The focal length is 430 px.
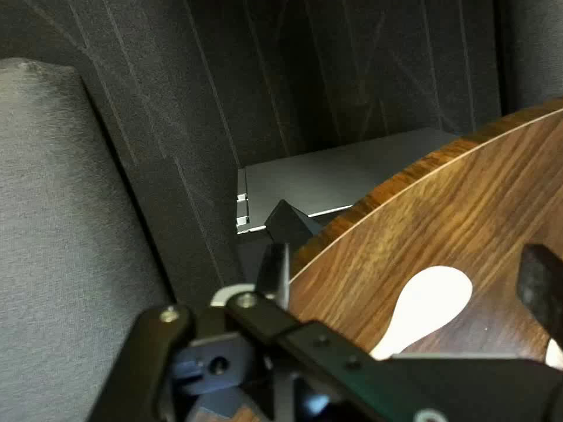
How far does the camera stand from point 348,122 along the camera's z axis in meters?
1.258

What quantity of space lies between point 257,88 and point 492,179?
1.052m

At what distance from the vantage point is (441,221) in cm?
22.8

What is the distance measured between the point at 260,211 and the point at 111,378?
758 mm

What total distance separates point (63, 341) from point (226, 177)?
1.900ft

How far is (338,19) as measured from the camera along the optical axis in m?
1.165

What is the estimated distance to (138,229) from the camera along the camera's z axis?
1.088 metres

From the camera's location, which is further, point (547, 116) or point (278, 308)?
point (547, 116)

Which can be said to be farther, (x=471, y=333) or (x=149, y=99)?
(x=149, y=99)

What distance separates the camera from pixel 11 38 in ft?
3.731

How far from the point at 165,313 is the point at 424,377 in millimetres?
63

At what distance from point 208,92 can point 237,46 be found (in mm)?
148

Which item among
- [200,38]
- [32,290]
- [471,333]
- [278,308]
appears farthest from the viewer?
[200,38]

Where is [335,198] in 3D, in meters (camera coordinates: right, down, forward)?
(0.106, -0.024, 0.828)

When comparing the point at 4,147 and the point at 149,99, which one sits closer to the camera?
the point at 4,147

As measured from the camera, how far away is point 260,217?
81.8 centimetres

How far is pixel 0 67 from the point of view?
0.835 meters

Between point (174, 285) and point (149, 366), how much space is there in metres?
1.315

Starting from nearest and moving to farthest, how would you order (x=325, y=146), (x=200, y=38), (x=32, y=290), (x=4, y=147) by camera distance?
(x=4, y=147)
(x=32, y=290)
(x=200, y=38)
(x=325, y=146)

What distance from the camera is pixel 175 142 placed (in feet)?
4.052

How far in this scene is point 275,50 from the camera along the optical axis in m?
1.180

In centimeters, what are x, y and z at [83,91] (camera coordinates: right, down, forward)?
(-47.7, -29.1, 109.6)

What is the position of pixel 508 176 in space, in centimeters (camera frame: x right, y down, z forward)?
(12.3, -1.9, 22.3)
